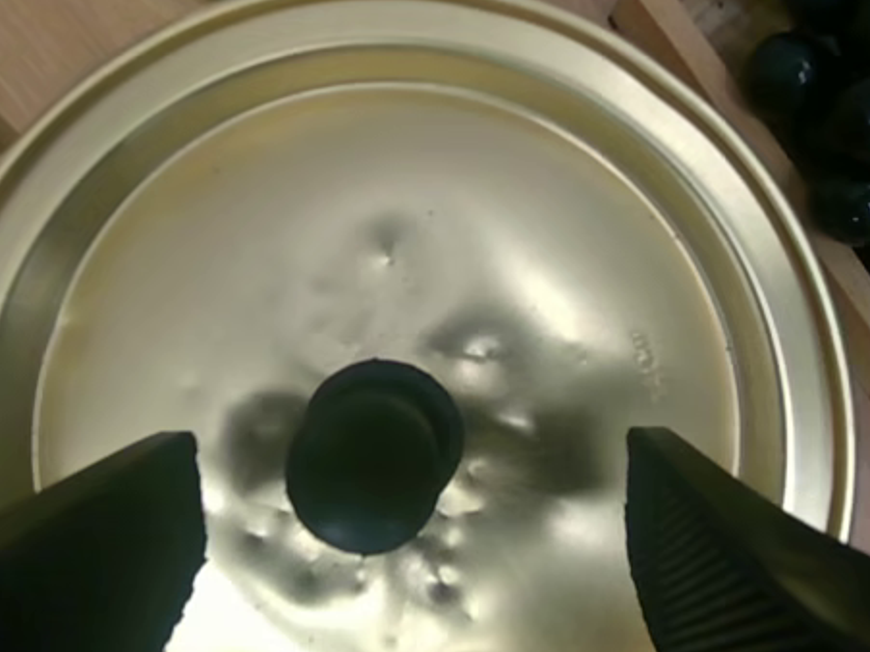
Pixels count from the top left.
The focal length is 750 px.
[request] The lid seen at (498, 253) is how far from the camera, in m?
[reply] 0.139 m.
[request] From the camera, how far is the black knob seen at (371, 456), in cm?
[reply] Approximately 10.9 cm.
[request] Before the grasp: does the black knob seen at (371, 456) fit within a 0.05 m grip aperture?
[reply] Yes
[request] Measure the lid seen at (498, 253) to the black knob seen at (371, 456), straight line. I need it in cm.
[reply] The distance is about 4.6 cm.
